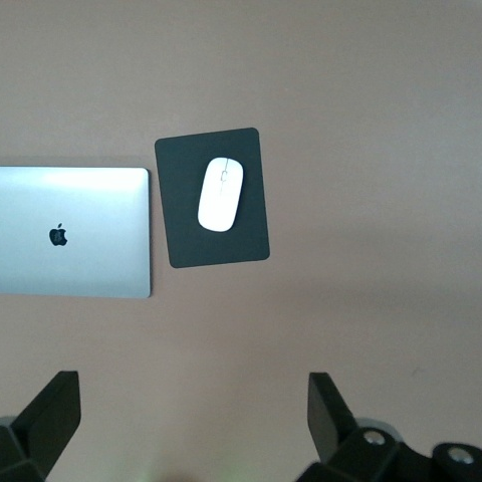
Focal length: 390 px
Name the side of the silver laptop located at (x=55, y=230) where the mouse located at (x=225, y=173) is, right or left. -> right
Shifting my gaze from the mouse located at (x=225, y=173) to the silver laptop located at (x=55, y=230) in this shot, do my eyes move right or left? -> left
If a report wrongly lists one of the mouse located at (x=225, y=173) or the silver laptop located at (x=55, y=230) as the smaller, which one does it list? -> the silver laptop
